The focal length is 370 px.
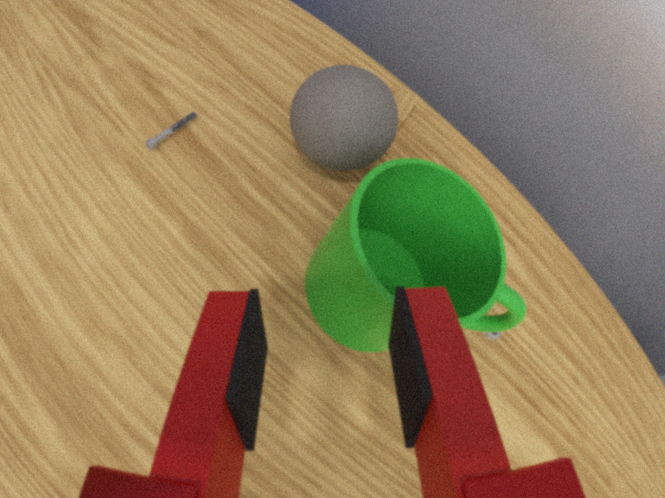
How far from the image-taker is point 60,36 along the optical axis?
0.711ft

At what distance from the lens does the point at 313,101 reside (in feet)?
0.61

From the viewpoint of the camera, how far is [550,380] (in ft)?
0.75

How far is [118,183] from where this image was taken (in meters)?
0.19

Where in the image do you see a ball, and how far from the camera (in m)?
(343, 118), 0.184 m

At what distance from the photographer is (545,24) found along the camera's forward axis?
1.398 ft

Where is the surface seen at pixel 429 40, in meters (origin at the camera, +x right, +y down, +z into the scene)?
(0.176, -0.376, 0.579)

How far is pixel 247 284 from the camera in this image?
194 mm

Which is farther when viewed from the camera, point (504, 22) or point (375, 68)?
point (504, 22)

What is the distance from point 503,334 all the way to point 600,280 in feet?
1.99

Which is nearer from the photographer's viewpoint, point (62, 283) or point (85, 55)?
point (62, 283)

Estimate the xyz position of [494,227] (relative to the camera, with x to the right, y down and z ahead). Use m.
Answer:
(0.076, -0.010, 0.161)

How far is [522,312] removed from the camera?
6.47 inches

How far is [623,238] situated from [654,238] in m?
0.07

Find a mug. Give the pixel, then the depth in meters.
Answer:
(409,249), 0.225 meters

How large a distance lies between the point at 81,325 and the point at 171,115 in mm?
145

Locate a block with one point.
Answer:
(405, 103)

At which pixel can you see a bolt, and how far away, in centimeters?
(169, 131), 20.7 centimeters

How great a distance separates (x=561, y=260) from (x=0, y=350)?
404 mm

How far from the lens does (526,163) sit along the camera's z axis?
0.61m
